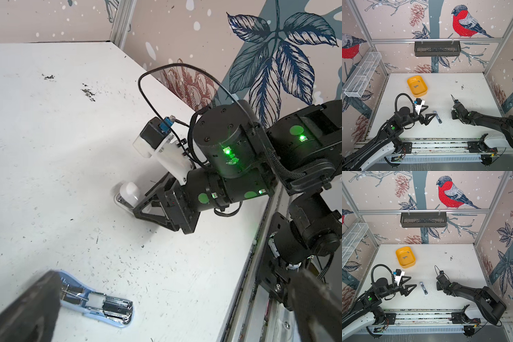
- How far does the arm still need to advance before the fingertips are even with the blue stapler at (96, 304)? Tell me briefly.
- Approx. 106 mm.
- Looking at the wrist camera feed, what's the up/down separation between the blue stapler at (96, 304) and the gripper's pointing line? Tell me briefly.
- I'd say 186 mm down.
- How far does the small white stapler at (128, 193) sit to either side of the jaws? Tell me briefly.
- 73 mm left, approximately.
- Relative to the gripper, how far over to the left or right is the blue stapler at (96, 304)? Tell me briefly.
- Probably 89 mm left.
